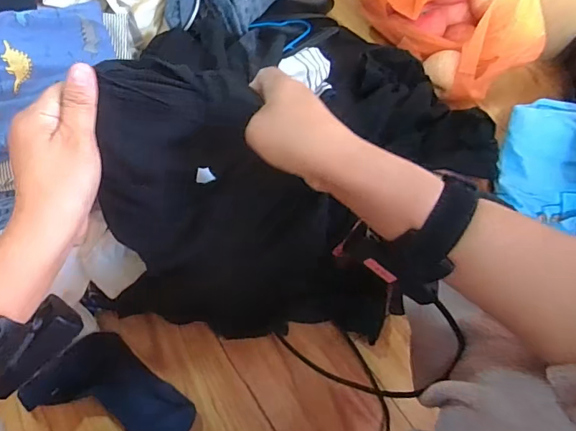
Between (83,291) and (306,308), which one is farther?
(306,308)

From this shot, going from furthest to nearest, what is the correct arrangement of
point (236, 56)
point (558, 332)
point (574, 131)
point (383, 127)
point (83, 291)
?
point (574, 131), point (383, 127), point (236, 56), point (83, 291), point (558, 332)

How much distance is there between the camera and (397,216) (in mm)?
300

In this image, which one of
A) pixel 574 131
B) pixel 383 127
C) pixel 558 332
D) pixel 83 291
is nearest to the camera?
pixel 558 332

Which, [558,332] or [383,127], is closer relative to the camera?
[558,332]

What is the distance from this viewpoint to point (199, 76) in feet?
1.084

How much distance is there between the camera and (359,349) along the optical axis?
0.656 m

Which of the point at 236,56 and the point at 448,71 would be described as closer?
the point at 236,56

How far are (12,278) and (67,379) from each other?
1.158 ft

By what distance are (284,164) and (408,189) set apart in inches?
3.26

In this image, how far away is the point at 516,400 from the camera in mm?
309

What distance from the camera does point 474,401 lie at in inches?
12.86

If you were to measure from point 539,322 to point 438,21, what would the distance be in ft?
2.214

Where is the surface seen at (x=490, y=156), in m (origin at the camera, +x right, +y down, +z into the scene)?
(0.308, -0.098, 0.755)

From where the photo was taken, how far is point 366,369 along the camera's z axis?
651mm

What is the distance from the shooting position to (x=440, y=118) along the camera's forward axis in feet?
2.327

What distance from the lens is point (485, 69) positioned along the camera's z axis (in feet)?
2.588

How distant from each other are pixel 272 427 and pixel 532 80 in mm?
780

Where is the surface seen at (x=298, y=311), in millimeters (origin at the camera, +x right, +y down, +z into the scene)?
(9, 120, 614)

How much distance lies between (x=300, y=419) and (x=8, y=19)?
603 millimetres

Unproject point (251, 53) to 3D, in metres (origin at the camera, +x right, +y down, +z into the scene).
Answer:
(-0.054, -0.235, 0.625)

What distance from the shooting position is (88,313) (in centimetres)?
57.3

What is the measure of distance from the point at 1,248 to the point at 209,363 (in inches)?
16.08
